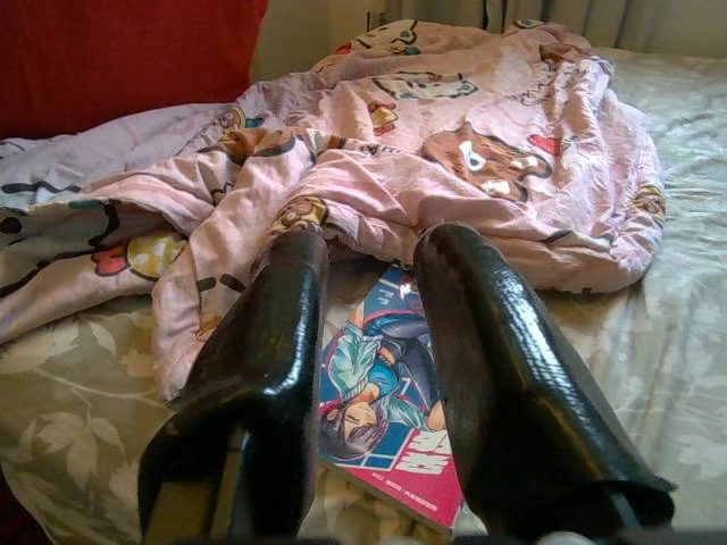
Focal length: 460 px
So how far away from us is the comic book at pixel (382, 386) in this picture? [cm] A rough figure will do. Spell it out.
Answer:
thirty-six centimetres
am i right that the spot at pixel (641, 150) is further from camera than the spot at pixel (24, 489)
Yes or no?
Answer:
yes
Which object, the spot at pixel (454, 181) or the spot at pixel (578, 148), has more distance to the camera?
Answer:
the spot at pixel (578, 148)
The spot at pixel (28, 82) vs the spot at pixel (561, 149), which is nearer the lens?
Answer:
the spot at pixel (28, 82)
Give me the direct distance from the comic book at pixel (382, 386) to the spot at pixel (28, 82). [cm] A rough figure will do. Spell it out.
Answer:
fifty-five centimetres
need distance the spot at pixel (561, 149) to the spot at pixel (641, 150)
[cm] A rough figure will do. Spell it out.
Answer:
twelve centimetres
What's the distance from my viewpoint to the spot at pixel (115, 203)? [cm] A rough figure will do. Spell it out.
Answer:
forty-three centimetres
